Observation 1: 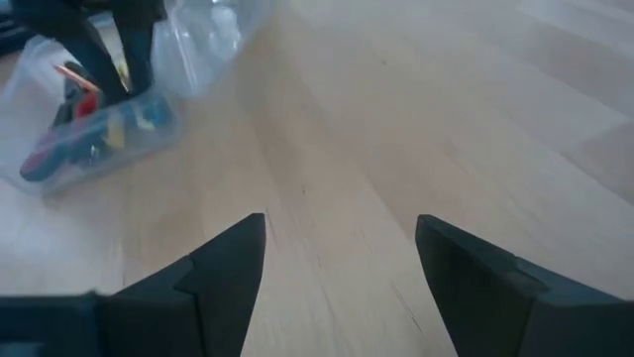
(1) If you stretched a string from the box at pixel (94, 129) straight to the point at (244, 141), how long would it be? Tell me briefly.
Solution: Somewhere around 9.9 centimeters.
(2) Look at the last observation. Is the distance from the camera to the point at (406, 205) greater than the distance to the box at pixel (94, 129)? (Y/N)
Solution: N
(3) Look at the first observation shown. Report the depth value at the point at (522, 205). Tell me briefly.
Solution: About 15.6 centimeters from the camera.
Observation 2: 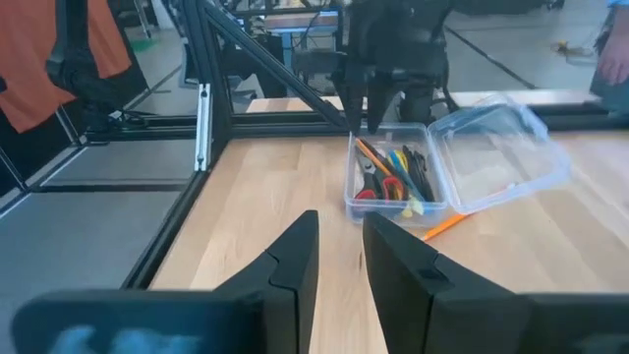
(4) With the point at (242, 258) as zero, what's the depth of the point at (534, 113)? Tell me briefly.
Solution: The point at (534, 113) is farther by 22.2 centimeters.
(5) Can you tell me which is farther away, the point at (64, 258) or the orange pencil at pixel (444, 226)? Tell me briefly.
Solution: The point at (64, 258) is further.
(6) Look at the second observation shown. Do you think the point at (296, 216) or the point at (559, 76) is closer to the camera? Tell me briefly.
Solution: The point at (296, 216) sits closer.
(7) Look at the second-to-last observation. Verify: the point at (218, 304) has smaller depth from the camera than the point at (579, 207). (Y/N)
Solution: Y
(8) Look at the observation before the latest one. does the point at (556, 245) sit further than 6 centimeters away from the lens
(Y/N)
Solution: Y
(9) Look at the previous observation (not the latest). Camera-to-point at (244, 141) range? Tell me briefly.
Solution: Around 22.9 centimeters.
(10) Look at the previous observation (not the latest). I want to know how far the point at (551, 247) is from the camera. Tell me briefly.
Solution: Depth: 14.1 centimeters.
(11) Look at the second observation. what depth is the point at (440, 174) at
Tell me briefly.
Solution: I'd estimate 44.6 centimeters.
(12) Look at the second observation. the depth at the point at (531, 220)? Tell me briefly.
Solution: Close to 39.2 centimeters.
